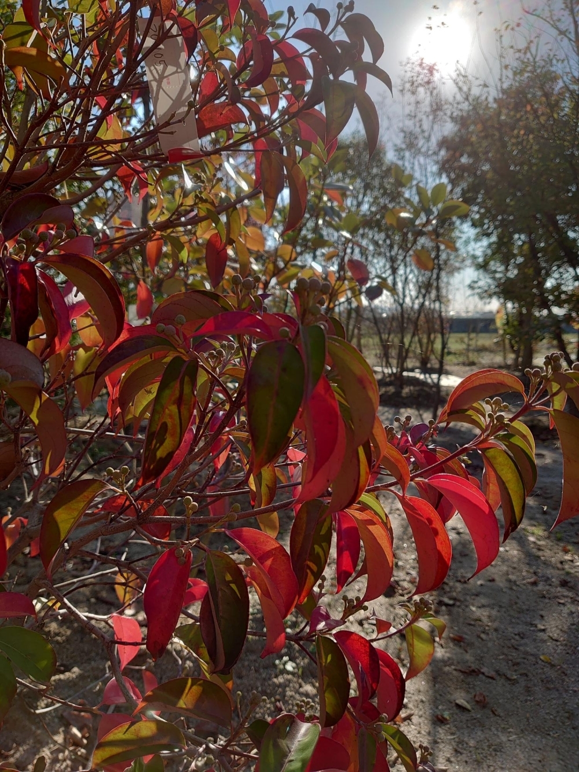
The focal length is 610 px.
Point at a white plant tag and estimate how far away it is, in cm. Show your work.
Location: (170, 85)
Edge pixels: (157, 17), (180, 146)
Span in the image = √((180 − 157)² + (146 − 17)²) = 131 px
Actual span ≈ 12.0 cm
Depth = focal length × actual span ÷ span in the image = 610 × 12.0 ÷ 131 = 55.9 cm
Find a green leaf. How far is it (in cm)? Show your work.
Location: (273, 399)
Edge pixels: (255, 473), (282, 340)
Span in the image = √((282 − 255)² + (473 − 340)²) = 136 px
Actual span ≈ 7.2 cm
Depth = focal length × actual span ÷ span in the image = 610 × 7.2 ÷ 136 = 32.3 cm
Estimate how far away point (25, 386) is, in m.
0.386
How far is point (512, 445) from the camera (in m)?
0.474
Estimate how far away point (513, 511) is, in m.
0.463
